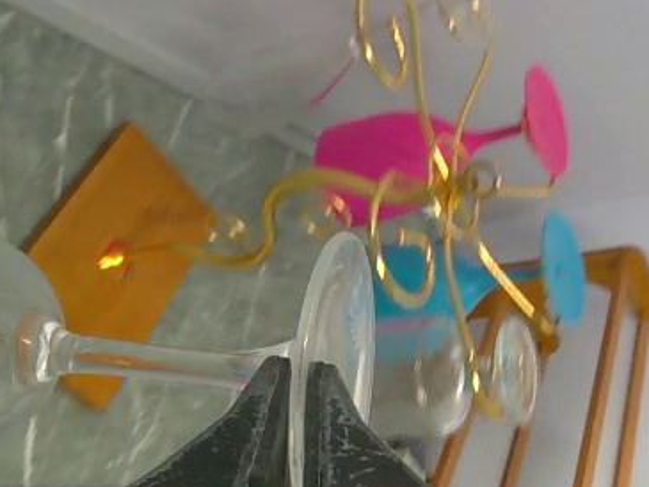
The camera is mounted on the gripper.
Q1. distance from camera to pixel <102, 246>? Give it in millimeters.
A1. 554

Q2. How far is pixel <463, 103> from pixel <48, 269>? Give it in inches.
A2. 18.0

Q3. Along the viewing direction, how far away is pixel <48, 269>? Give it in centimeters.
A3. 51.5

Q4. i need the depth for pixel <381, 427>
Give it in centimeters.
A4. 38.6

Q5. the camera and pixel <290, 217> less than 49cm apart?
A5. nope

